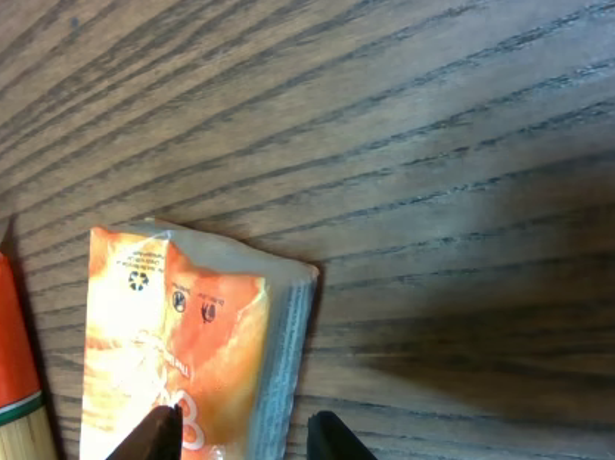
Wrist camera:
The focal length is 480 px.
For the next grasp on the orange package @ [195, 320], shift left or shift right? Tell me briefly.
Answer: My answer: left.
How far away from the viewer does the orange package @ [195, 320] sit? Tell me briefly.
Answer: The camera is 10.2 cm from the orange package @ [195, 320].
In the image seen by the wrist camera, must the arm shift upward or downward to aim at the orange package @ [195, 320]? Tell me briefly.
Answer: Go up to aim at the orange package @ [195, 320].
